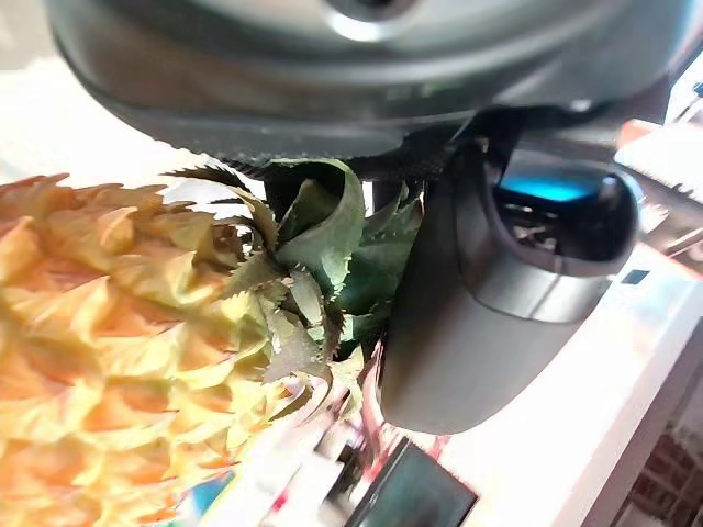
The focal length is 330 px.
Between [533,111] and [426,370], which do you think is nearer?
[533,111]

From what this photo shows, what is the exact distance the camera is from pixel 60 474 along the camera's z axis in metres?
0.080

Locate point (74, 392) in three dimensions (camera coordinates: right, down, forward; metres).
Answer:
(-0.070, 0.027, 0.079)

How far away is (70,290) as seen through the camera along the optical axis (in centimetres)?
7.6

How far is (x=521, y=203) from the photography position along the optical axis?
0.053m

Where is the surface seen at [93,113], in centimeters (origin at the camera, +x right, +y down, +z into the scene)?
(-19.1, -11.7, 23.2)

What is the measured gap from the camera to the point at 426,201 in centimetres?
7.3

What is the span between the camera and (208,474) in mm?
100

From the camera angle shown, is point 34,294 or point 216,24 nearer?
point 216,24

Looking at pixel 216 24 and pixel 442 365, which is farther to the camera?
pixel 442 365

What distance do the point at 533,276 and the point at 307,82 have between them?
0.042 meters

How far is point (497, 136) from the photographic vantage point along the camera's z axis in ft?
0.172

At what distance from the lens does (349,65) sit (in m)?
0.043

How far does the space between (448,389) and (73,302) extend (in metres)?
0.088

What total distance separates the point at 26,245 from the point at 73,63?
5.4 cm

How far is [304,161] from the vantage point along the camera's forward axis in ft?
0.249

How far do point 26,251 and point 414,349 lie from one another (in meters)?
0.093
